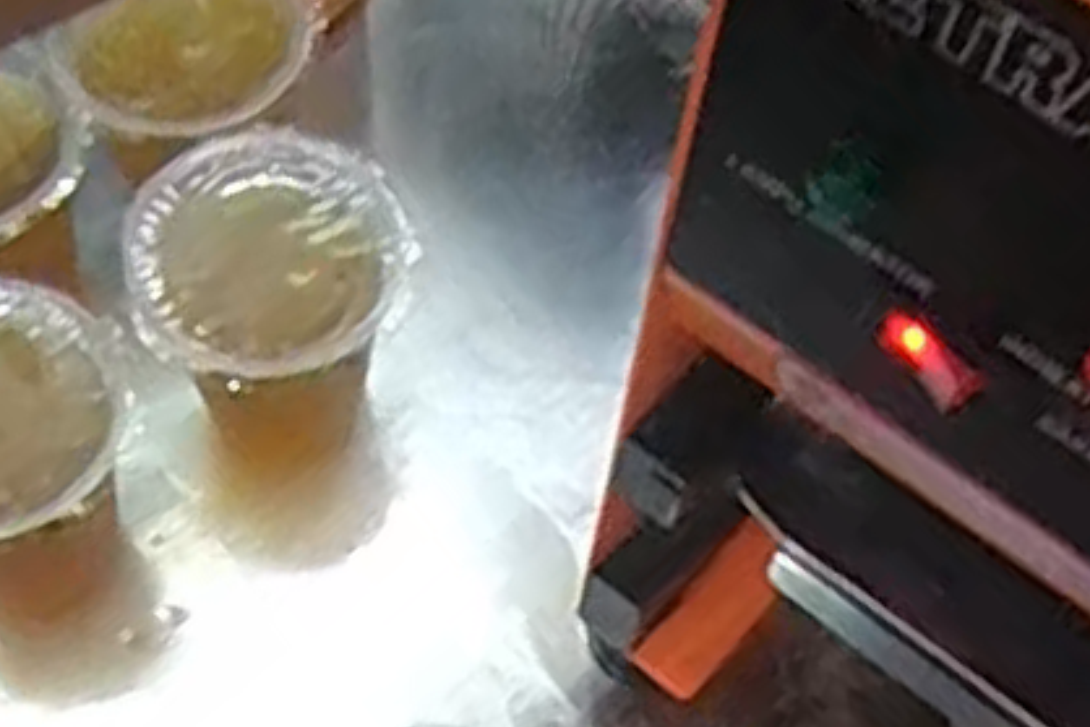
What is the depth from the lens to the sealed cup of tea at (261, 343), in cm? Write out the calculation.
Edges: (275, 127), (275, 570)
True span parallel to the image plane ≈ 16.0 cm
Apparent span = 570 - 127 = 443 px
Focal length ≈ 1590 px
Depth = focal length · true span / apparent span = 1590 · 16.0 / 443 = 57.4 cm
